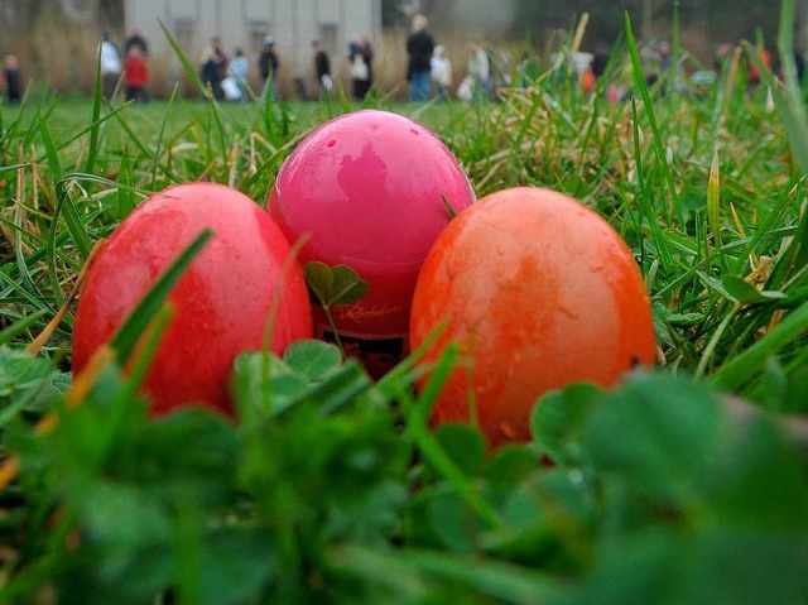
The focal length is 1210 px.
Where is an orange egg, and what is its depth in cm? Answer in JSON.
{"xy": [529, 306], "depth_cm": 25.0}
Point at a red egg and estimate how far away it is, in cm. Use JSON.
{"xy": [370, 211], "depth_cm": 26.1}
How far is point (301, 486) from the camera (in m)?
0.233
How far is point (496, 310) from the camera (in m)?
0.250
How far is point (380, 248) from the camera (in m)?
0.261
